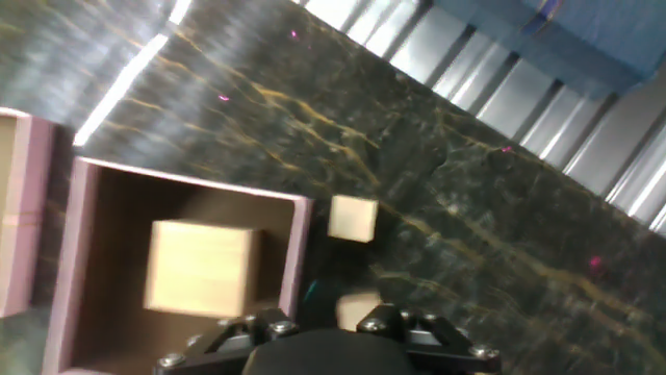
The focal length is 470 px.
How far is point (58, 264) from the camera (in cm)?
37.7
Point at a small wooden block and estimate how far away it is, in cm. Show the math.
Pixel: (352, 220)
Opposite edges: (330, 215), (375, 222)
Size in pixels = √((375 − 330)² + (222 − 215)²) = 46 px
Actual size ≈ 3.3 cm
Distance = focal length × actual size / size in pixels = 470 × 3.3 / 46 = 33.7 cm
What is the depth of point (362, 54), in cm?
37.4
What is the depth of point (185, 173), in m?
0.38
